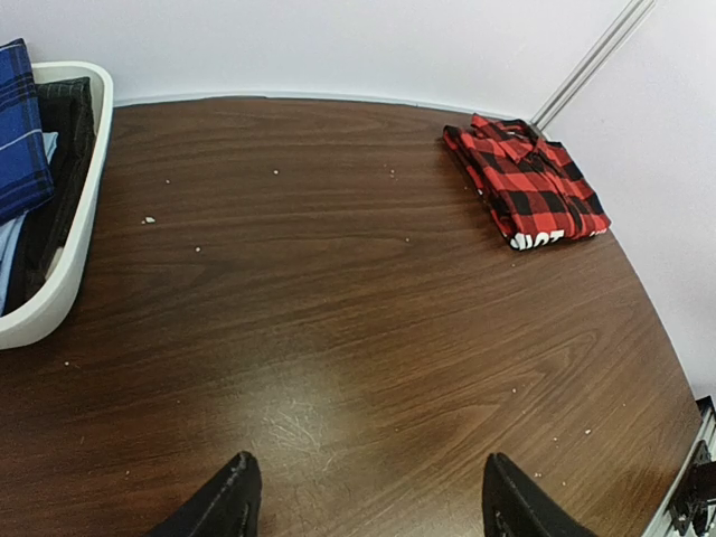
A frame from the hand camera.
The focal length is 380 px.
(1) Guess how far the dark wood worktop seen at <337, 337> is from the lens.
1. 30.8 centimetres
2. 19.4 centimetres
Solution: 1. 30.8 centimetres
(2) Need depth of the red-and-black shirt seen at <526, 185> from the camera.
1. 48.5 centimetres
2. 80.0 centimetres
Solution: 1. 48.5 centimetres
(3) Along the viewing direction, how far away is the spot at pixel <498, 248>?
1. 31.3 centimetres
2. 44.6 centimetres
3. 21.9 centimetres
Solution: 2. 44.6 centimetres
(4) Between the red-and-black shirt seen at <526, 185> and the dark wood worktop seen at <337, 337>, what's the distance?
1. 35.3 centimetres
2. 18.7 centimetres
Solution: 1. 35.3 centimetres
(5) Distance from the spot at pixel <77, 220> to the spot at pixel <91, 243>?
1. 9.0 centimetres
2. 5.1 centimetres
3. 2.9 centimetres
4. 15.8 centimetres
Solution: 1. 9.0 centimetres
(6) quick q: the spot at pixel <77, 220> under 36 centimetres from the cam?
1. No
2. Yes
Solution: 2. Yes
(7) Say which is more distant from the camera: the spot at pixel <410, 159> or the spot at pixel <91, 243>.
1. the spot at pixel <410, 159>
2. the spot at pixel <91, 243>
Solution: 1. the spot at pixel <410, 159>
